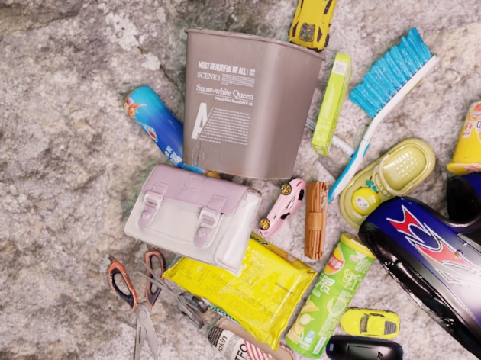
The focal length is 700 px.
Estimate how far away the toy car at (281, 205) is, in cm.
122.0
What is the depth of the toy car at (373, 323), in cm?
120.6
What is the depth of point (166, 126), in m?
1.22
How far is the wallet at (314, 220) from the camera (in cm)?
118.4
